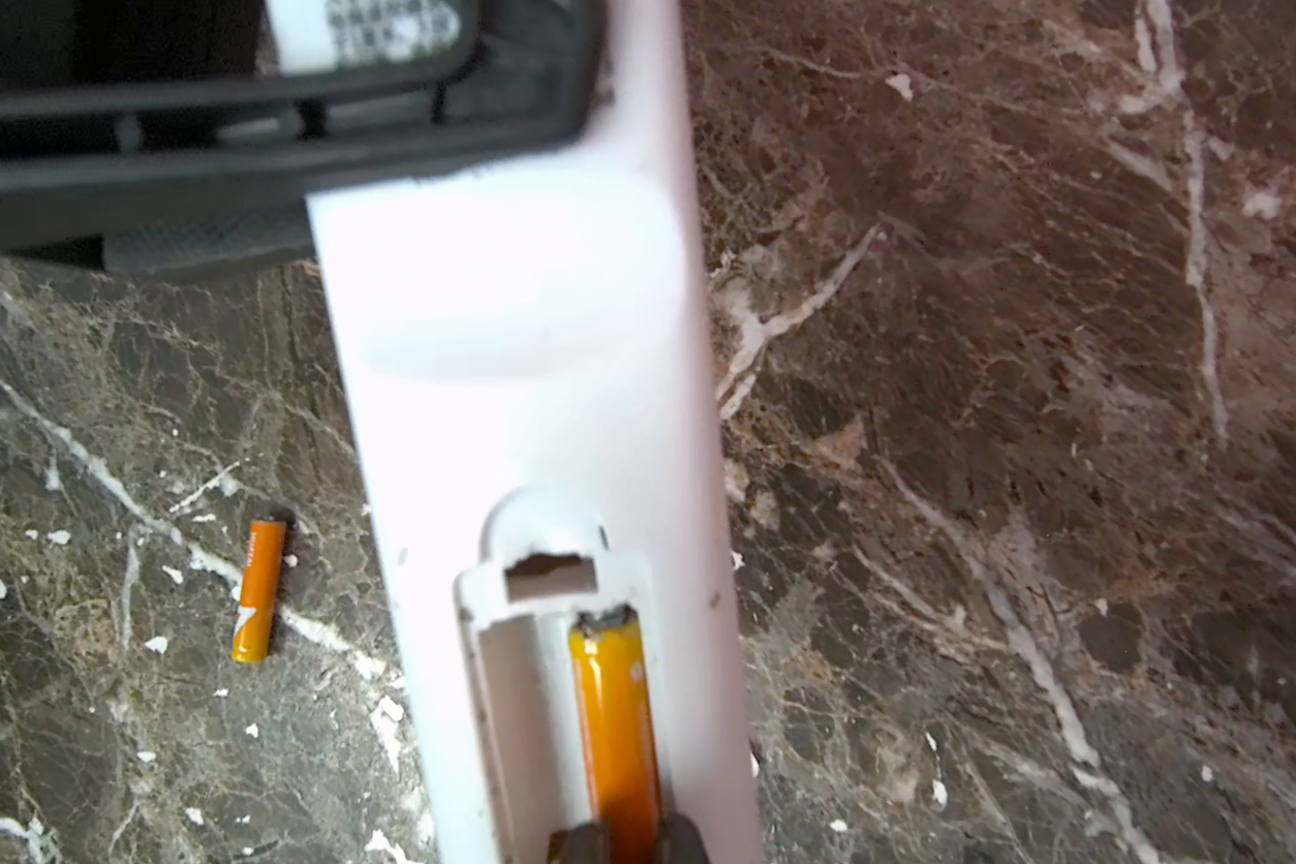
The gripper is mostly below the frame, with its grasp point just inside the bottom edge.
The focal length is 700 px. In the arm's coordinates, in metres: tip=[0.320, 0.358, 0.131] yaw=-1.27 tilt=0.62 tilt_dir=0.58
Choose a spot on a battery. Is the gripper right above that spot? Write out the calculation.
Battery: pixel (615, 752)
Spot straight below the gripper: (693, 693)
Offset right in the image ≈ 0.001 m
Offset up in the image ≈ 0.013 m (as if seen from straight overhead; perspective puts the point's pixel below the landing spot)
Image right, in the arm's axes = (cos(yaw), sin(yaw)) = (cos(-1.27), sin(-1.27)) = (0.296, -0.955)
Image up, in the arm's axes = (-sin(yaw), cos(yaw)) = (0.955, 0.296)
Move = offset right × image right + offset up × image up = 0.001 × (0.296, -0.955) + 0.013 × (0.955, 0.296) = (0.013, 0.003) m
Goal = tip + move = (0.320, 0.358) + (0.013, 0.003) = (0.333, 0.361) m
Length of the move = √(0.013² + 0.003²) = 0.013 m
Lined up (within 0.02 m)? 0.013 < 0.02, so yes
